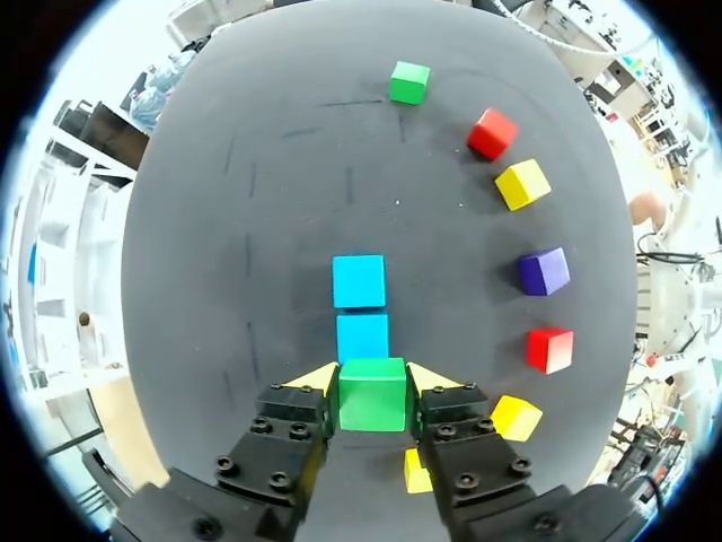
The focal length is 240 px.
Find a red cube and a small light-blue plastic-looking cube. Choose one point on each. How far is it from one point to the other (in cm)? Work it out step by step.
Red cube: at (492, 134), depth ≈ 14.5 cm
Small light-blue plastic-looking cube: at (359, 282), depth ≈ 13.8 cm
Offset across the image ≈ 15.4 cm
Depth offset = 14.5 - 13.8 = 0.7 cm
Distance = √(offset across the image² + depth offset²) = √(15.4² + 0.7²) = 15.4 cm
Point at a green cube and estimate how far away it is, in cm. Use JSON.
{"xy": [410, 78], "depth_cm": 14.9}
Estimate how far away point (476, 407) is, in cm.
6.4
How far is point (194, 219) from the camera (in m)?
0.17
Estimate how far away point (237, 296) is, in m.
0.17
